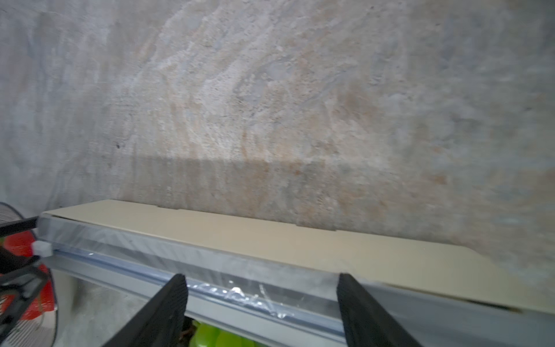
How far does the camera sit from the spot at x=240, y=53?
174 mm
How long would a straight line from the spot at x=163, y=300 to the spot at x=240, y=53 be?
177 mm
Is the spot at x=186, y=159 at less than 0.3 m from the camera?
yep
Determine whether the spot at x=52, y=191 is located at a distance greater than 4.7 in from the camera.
yep
